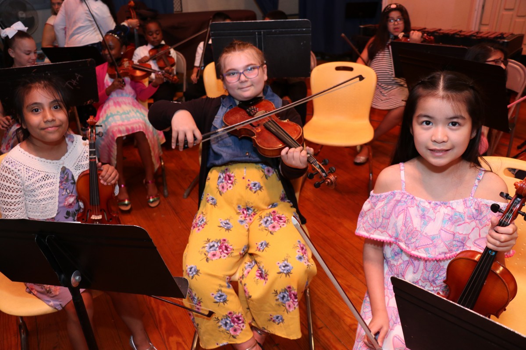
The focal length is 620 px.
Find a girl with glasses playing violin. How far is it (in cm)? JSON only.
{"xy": [384, 70], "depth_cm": 361.1}
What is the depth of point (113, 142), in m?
3.197
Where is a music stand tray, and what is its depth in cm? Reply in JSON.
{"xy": [271, 42], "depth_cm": 288.4}
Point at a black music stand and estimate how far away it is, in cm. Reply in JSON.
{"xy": [472, 69], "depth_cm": 245.9}
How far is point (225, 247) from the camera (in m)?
2.181
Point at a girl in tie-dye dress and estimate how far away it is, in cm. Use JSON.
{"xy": [126, 121], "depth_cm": 320.7}
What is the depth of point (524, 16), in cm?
482.9
